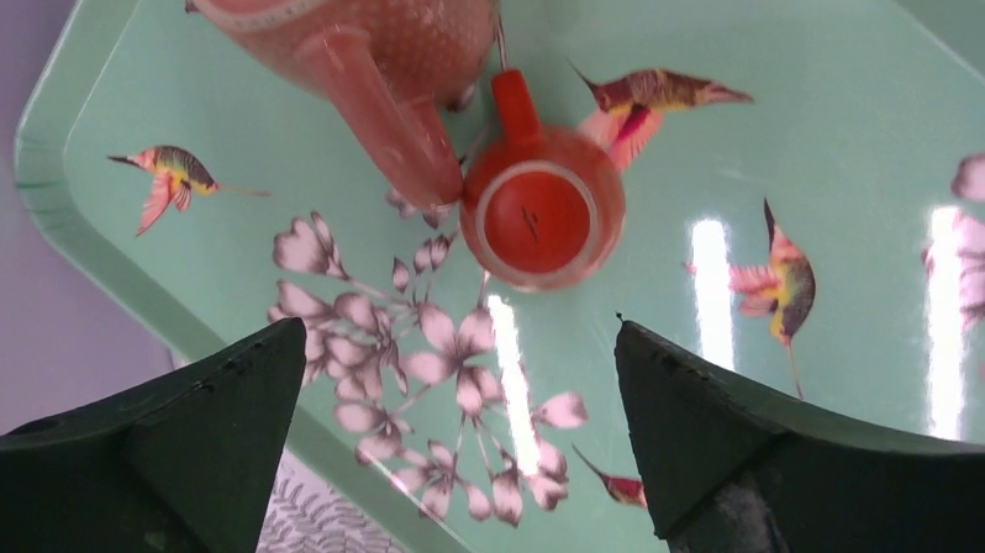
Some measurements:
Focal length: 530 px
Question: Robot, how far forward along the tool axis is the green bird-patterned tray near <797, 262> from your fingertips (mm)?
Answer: 52 mm

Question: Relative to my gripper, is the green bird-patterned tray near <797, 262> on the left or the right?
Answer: Right

